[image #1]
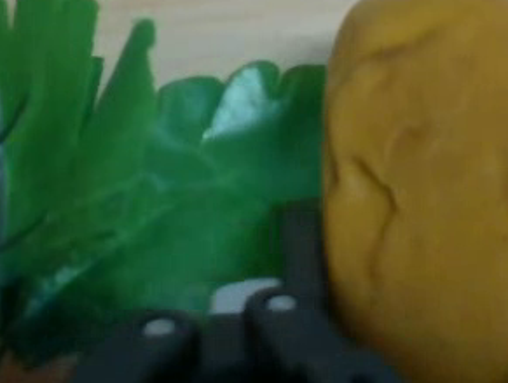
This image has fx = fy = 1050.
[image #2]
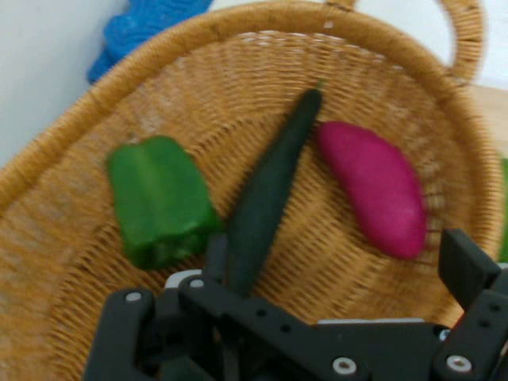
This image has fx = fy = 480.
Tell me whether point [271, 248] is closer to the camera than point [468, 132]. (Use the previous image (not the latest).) no
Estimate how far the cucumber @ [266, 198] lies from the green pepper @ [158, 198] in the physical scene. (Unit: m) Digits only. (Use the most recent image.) 0.070
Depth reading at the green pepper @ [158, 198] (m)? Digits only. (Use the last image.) 0.290
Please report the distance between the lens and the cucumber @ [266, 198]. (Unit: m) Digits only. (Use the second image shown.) 0.314
